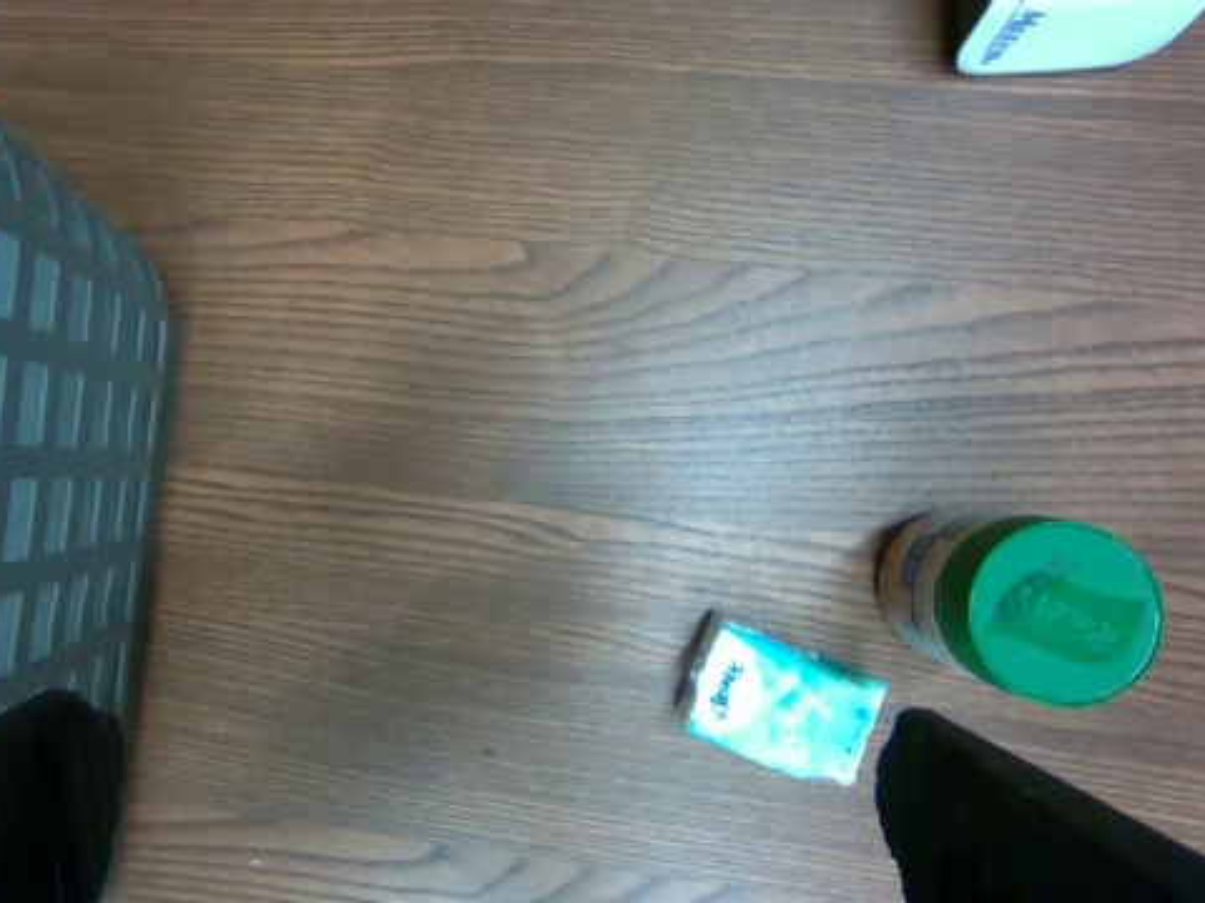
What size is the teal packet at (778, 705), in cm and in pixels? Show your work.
True span: about 7.8 cm
Opposite edges: (688, 667), (867, 742)
Span in pixels = sqrt((867 - 688)^2 + (742 - 667)^2) = 194 px
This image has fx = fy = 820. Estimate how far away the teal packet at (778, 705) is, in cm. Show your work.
Distance = focal length * true span / span in pixels = 820 * 7.8 / 194 = 33.0 cm
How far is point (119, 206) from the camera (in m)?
0.40
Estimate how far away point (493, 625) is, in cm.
38.2
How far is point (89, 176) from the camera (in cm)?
40.4
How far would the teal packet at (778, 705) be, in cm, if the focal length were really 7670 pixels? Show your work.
Distance = focal length * true span / span in pixels = 7670 * 7.8 / 194 = 308.4 cm
